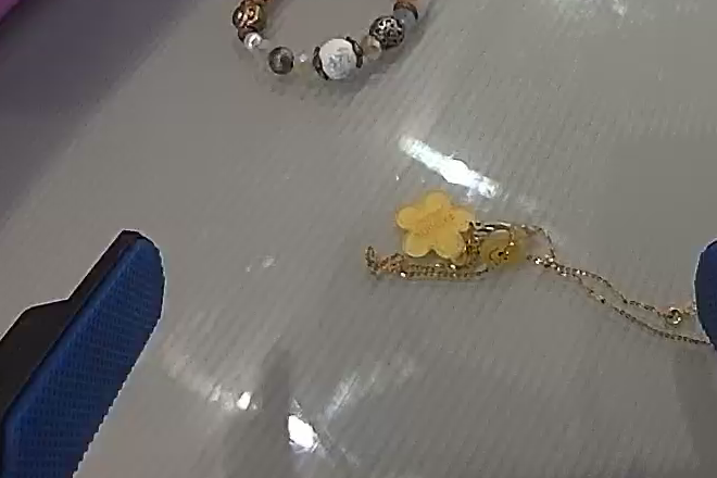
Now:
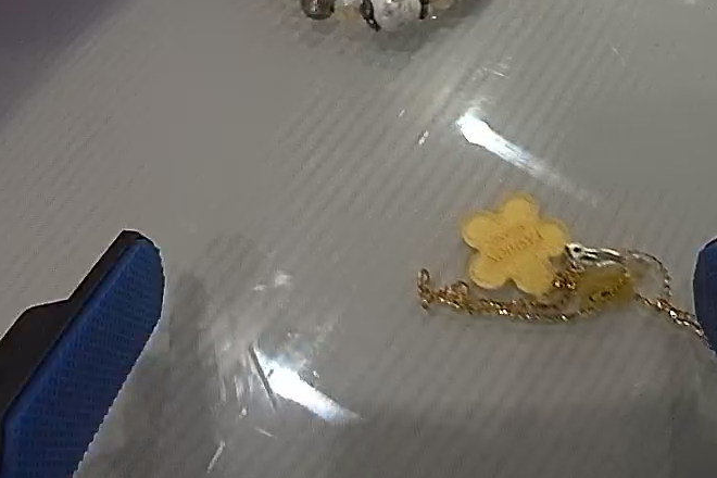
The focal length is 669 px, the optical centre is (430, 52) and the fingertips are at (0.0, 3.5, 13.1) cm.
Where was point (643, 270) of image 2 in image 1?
[528, 236]
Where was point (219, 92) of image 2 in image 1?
[213, 134]
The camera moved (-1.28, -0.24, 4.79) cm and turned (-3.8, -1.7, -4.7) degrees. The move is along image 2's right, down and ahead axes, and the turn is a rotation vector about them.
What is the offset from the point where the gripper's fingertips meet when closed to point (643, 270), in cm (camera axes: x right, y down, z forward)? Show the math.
Same point in image 1: (528, 236)
Lens distortion: too large to triangulate
Estimated depth ≈ 11.9 cm
Right of the camera ≈ 4.1 cm
Down from the camera ≈ 4.2 cm
From the fingertips = (right, down, depth) − fingertips = (4.1, 4.2, 11.9) − (0.0, 3.5, 13.1) = (4.1, 0.7, -1.2) cm
Is that point where the fingertips would close? maybe
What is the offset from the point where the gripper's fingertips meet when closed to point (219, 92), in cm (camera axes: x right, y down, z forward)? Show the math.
Same point in image 1: (213, 134)
Lens distortion: too large to triangulate
Estimated depth ≈ 14.0 cm
Right of the camera ≈ -4.6 cm
Down from the camera ≈ 0.9 cm
From the fingertips = (right, down, depth) − fingertips = (-4.6, 0.9, 14.0) − (0.0, 3.5, 13.1) = (-4.6, -2.6, 0.9) cm
Is that point where the fingertips would close? no
